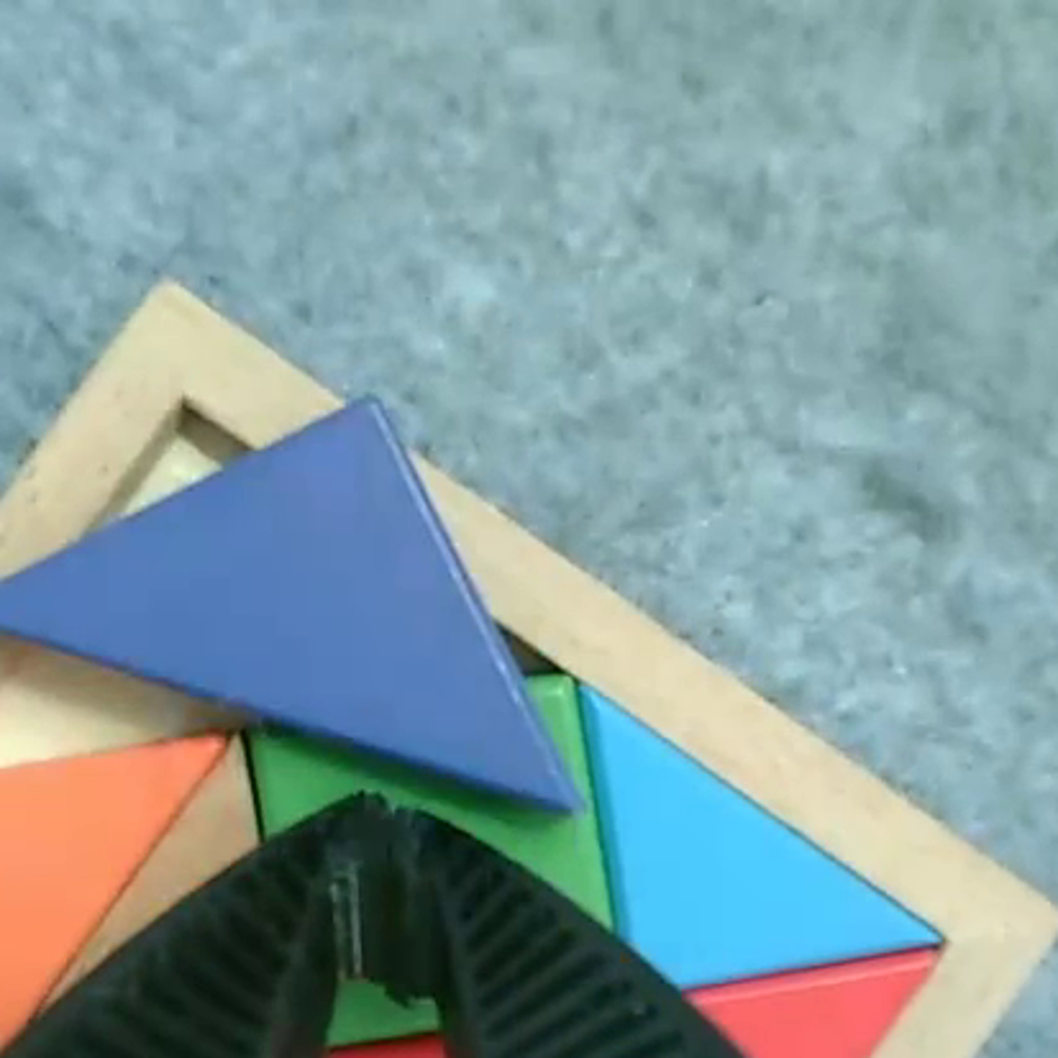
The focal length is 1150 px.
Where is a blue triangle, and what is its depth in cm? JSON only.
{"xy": [295, 590], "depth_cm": 11.3}
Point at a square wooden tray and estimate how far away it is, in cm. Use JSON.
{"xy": [183, 395], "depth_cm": 12.2}
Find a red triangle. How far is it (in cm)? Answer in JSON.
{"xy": [813, 1023], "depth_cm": 12.4}
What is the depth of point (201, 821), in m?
0.12
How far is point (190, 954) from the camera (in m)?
0.10
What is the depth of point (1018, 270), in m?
0.13
